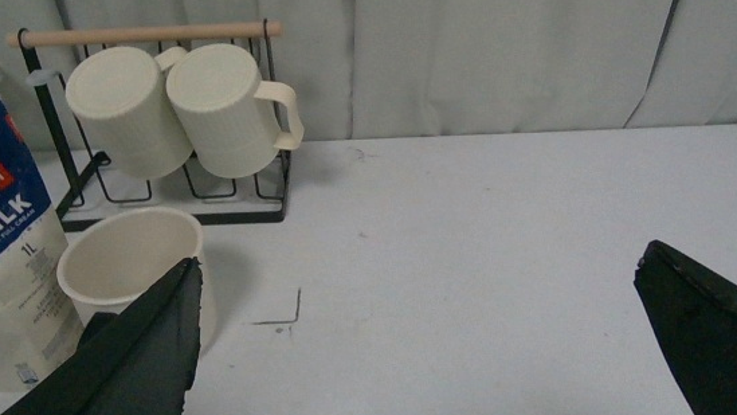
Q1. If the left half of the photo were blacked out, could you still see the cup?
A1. no

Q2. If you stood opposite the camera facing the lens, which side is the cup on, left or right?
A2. right

